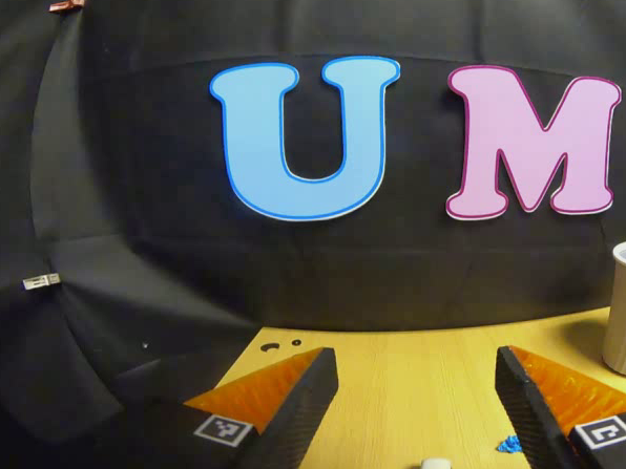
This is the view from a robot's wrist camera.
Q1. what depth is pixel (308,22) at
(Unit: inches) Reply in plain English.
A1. The range from the camera to pixel (308,22) is 18.4 inches.

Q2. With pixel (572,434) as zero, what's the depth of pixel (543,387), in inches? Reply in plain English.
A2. The front-to-back separation from pixel (572,434) back to pixel (543,387) is 1.3 inches.

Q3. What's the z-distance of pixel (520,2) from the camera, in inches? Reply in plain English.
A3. The photo places pixel (520,2) at a depth of 14.7 inches.

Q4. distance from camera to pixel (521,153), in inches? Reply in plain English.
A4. Along the camera's viewing axis, pixel (521,153) is 18.2 inches out.

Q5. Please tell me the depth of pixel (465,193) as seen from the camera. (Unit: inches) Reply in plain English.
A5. The photo places pixel (465,193) at a depth of 19.9 inches.

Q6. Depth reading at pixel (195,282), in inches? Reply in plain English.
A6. Along the camera's viewing axis, pixel (195,282) is 26.6 inches out.

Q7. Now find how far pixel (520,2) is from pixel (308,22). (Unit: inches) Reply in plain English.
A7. The real-world distance between pixel (308,22) and pixel (520,2) is approximately 15.4 inches.

